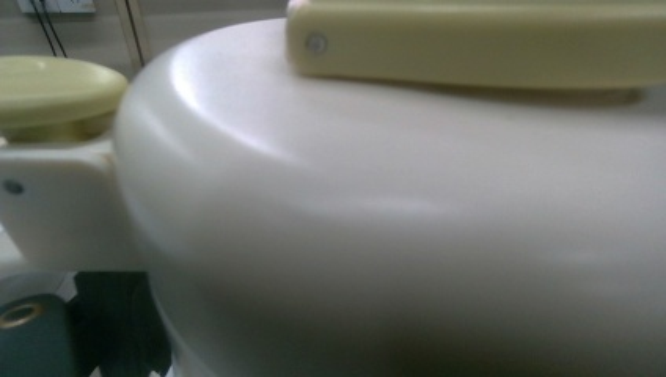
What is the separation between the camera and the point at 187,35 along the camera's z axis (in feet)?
3.938

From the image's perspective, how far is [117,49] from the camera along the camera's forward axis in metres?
1.099

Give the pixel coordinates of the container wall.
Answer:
(393, 220)

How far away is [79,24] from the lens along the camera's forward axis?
101.0cm

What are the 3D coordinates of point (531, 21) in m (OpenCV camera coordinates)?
(0.030, -0.025, 0.051)

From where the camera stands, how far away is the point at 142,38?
1128 mm

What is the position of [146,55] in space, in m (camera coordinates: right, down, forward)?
(-0.636, -0.456, 1.164)

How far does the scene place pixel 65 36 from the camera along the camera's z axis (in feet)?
3.305

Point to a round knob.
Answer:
(55, 87)

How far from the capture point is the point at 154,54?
117.2 cm

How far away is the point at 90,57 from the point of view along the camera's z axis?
1.069 m

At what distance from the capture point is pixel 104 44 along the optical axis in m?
1.074
